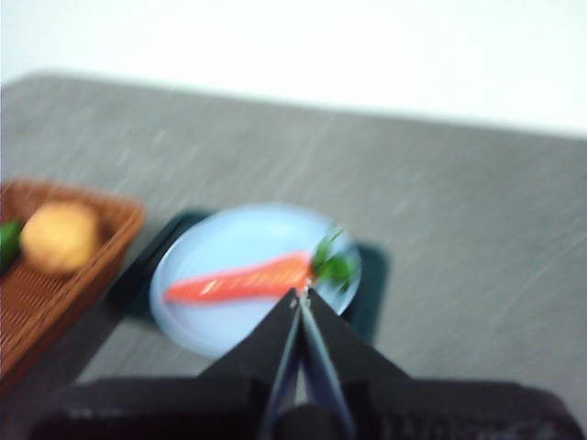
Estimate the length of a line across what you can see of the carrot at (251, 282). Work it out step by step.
Real span ≈ 13.2 cm
Opposite edges: (174, 302), (310, 268)
Span in pixels = √((310 − 174)² + (302 − 268)²) = 140 px
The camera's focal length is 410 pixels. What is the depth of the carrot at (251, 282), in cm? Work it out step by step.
Depth = focal length × real span / span in pixels = 410 × 13.2 / 140 = 38.7 cm
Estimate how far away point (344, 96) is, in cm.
75.9
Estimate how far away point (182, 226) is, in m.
0.50
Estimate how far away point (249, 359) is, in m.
0.09
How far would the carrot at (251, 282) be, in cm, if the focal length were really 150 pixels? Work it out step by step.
Depth = focal length × real span / span in pixels = 150 × 13.2 / 140 = 14.1 cm
